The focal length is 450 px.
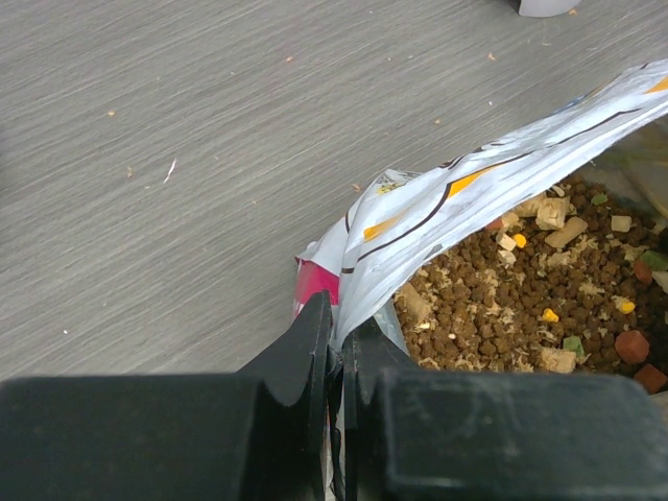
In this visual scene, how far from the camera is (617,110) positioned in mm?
112

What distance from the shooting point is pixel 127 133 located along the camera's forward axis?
412 mm

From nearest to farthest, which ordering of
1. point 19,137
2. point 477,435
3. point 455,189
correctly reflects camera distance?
point 477,435
point 455,189
point 19,137

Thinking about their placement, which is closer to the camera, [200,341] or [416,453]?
[416,453]

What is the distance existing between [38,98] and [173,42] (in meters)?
0.134

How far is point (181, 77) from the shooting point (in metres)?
0.427

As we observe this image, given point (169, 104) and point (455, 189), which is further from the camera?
point (169, 104)

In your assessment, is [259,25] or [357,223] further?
[259,25]

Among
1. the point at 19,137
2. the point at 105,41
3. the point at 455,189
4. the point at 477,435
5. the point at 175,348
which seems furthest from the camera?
the point at 105,41

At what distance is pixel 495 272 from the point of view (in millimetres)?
300

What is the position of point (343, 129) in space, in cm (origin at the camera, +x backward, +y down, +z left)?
(-42.2, -11.3, -1.0)

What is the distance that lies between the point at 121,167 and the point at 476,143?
1.071ft

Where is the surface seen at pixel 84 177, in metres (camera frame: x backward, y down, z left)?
(-0.400, -0.064, 0.221)

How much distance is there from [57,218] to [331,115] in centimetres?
25.8

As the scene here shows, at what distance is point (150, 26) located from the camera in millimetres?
439

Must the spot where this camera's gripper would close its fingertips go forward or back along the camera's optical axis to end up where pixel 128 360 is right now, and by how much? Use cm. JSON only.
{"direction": "forward", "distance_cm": 21.6}

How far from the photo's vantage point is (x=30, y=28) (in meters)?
0.433

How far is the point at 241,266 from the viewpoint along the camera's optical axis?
15.27 inches

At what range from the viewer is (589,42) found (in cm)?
45.8

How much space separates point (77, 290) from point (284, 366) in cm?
35.5

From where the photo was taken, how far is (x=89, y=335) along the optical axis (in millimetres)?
369

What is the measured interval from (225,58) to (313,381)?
419 mm

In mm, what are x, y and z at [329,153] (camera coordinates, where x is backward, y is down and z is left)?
(-416, -89, 4)

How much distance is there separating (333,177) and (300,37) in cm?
15.2

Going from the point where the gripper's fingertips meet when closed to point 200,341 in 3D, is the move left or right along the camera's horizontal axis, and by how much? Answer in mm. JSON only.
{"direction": "left", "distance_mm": 108}

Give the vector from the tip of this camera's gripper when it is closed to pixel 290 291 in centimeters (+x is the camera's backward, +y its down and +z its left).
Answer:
(-23.5, 1.7, 3.6)

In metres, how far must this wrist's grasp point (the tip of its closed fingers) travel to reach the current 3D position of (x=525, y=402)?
0.118
